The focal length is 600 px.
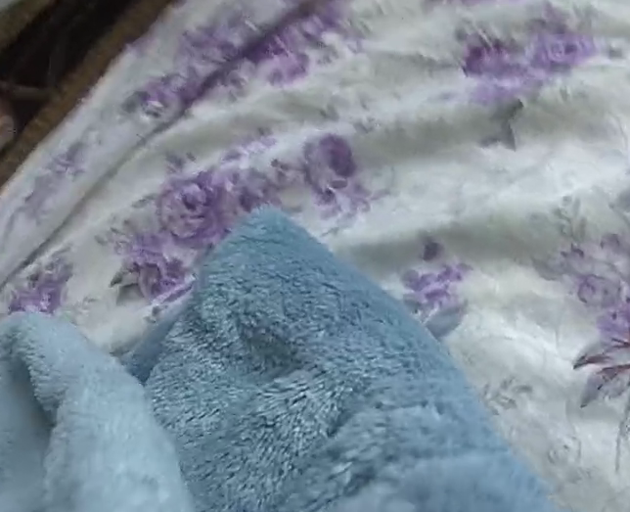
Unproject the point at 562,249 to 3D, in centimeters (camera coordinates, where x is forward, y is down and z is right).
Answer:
(10.8, -0.3, 4.7)

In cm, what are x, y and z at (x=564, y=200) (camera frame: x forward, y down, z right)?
(11.4, -1.3, 5.0)

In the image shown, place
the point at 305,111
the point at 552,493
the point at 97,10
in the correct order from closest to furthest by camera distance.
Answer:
the point at 552,493
the point at 305,111
the point at 97,10

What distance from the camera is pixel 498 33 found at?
16.2 centimetres

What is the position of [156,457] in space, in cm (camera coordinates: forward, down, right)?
(10.0, 3.5, -2.8)

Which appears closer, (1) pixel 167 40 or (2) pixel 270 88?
(2) pixel 270 88

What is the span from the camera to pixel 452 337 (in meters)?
0.113

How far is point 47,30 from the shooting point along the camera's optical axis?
0.448 meters

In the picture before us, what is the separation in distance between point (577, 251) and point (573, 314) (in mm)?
13

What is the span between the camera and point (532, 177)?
0.122m

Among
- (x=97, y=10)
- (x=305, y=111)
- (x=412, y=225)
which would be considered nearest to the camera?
(x=412, y=225)

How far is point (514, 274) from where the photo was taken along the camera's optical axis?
112 mm

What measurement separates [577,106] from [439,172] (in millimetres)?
38

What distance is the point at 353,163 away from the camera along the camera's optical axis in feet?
0.539

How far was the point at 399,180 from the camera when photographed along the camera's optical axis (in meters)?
0.149

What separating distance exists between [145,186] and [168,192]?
0.016 m

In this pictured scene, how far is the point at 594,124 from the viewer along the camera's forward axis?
12.0 cm

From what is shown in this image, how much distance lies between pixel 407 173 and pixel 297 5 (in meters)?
0.108

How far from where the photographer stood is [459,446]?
83mm

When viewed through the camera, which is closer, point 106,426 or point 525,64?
point 106,426

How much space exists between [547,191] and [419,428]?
0.060m

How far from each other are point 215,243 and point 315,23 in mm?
92

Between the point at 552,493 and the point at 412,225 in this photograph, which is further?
the point at 412,225
